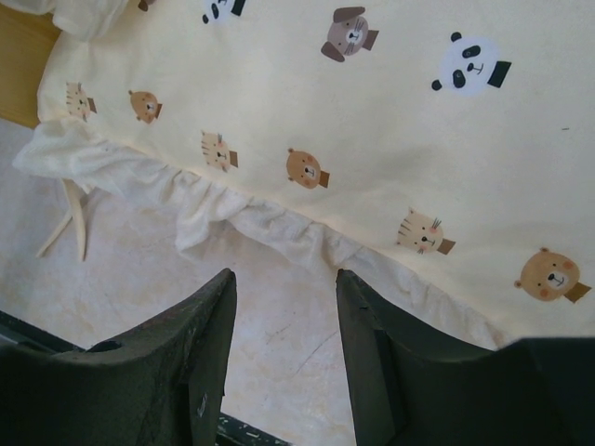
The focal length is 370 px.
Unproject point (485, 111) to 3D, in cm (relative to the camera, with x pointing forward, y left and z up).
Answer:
(17.0, -8.9, 5.4)

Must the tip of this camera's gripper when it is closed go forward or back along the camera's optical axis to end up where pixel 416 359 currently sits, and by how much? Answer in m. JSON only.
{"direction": "back", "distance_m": 0.090}

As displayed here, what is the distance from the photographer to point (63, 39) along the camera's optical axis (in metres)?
0.283

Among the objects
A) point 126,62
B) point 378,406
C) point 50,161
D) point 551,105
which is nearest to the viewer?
point 378,406

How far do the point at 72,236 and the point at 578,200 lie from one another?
1.662 ft

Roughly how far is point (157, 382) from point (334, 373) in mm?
308

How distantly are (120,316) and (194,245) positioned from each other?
192 mm

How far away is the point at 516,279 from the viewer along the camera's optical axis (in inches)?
7.42

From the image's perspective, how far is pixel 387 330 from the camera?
0.275 feet

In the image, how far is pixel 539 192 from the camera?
0.552 feet

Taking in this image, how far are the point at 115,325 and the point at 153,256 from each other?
0.309ft

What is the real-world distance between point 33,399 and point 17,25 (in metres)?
0.393

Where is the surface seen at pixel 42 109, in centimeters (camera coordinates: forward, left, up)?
(31.6, 22.4, 10.2)

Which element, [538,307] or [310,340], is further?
[310,340]

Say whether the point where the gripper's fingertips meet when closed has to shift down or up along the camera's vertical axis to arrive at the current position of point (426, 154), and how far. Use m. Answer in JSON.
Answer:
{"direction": "up", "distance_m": 0.056}

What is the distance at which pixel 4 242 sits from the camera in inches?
19.38

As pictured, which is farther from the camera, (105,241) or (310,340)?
(105,241)

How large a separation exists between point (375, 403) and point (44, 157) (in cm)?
35.8

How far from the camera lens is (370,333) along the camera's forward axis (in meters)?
0.086

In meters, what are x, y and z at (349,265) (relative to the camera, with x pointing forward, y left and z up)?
(0.246, -0.035, -0.026)

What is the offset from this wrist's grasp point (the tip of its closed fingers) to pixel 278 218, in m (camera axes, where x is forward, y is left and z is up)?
(0.110, 0.010, 0.025)

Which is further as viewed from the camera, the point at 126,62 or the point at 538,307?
the point at 126,62

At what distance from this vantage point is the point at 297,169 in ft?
0.735

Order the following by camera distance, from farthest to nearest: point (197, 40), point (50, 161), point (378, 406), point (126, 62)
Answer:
1. point (50, 161)
2. point (126, 62)
3. point (197, 40)
4. point (378, 406)

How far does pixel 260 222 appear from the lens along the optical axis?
26.9cm

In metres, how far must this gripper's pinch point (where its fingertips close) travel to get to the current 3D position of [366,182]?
0.084

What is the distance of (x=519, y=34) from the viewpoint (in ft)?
0.537
